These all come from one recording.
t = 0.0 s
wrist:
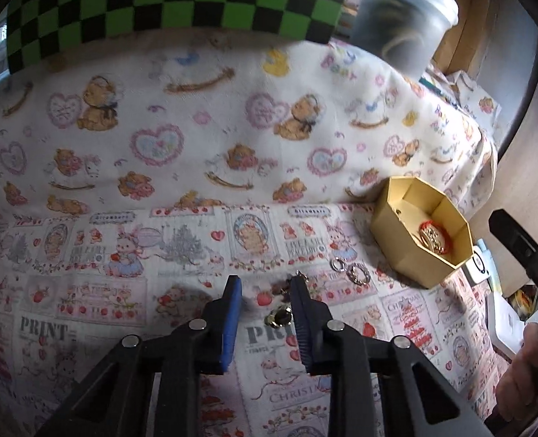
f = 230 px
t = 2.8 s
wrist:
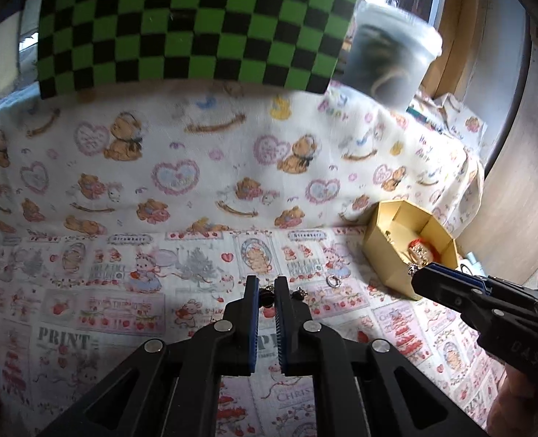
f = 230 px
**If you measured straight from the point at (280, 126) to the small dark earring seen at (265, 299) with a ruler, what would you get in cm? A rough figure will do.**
Looks like 12 centimeters.

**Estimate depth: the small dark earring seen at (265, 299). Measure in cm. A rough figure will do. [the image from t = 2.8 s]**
I'd say 12 centimeters.

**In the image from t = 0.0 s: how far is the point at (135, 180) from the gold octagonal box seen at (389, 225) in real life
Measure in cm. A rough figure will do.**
22 centimeters or so.

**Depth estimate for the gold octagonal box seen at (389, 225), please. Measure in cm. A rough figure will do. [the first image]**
19 centimeters, roughly.

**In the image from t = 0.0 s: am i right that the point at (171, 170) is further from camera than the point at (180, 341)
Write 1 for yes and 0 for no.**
1

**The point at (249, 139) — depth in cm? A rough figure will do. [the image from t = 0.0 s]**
It's about 15 centimeters away.

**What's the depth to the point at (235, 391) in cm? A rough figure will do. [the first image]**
It's roughly 10 centimeters from the lens.

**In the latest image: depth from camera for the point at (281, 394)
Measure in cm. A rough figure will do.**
12 centimeters from the camera.

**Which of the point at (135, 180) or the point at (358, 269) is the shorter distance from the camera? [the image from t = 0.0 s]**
The point at (135, 180) is closer to the camera.

